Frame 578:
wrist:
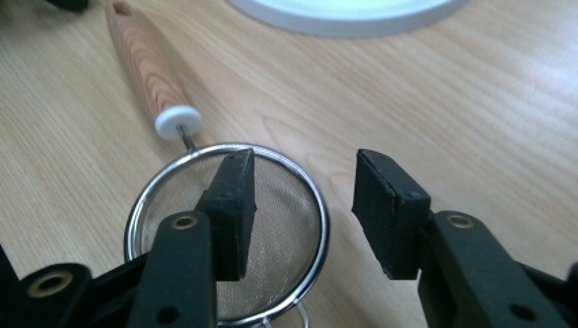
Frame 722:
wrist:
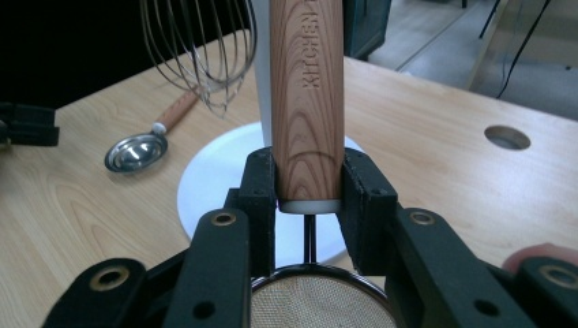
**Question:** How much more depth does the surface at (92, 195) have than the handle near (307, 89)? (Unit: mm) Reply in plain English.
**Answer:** The additional distance from the camera to the surface at (92, 195), beyond the handle near (307, 89), is 228 mm.

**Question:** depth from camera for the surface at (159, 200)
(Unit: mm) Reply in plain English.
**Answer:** The surface at (159, 200) has a depth from the camera of 313 mm.

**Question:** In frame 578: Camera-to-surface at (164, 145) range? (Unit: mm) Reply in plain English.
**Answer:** The surface at (164, 145) appears at a camera distance of 150 mm.

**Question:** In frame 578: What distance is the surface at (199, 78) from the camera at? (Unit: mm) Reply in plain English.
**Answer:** The surface at (199, 78) is at a depth of 168 mm.

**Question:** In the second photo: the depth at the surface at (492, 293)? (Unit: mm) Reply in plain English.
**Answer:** From where the picture was taken, the surface at (492, 293) is about 50 mm away.

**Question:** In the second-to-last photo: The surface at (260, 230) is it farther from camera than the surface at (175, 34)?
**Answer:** No.

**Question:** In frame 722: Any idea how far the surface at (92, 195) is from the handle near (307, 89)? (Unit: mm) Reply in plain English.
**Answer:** The surface at (92, 195) and the handle near (307, 89) sit about 323 mm from each other.

